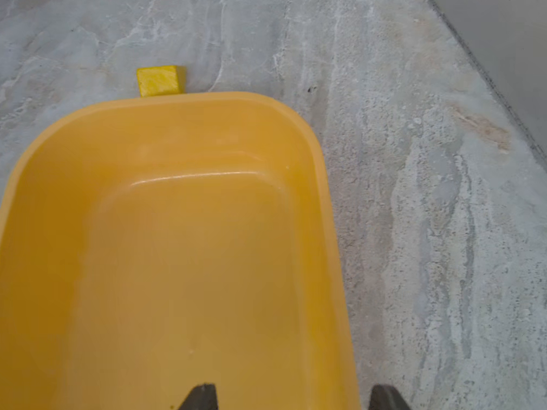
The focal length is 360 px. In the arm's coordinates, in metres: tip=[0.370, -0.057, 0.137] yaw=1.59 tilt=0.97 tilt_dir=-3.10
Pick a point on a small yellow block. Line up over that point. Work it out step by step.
Small yellow block: pixel (160, 80)
Spot straight below the gripper: (304, 396)
Offset right in the image ≈ -0.109 m
Offset up in the image ≈ 0.195 m
Image right, in the arm's axes = (cos(yaw), sin(yaw)) = (cos(1.59), sin(1.59)) = (-0.019, 1.000)
Image up, in the arm's axes = (-sin(yaw), cos(yaw)) = (-1.000, -0.019)
Move = offset right × image right + offset up × image up = -0.109 × (-0.019, 1.000) + 0.195 × (-1.000, -0.019) = (-0.193, -0.113) m
Target = tip + move = (0.370, -0.057) + (-0.193, -0.113) = (0.177, -0.170) m
Length of the move = √((-0.193)² + (-0.113)²) = 0.224 m
Already lined up (within 0.02 m)? 0.224 ≥ 0.02, so no
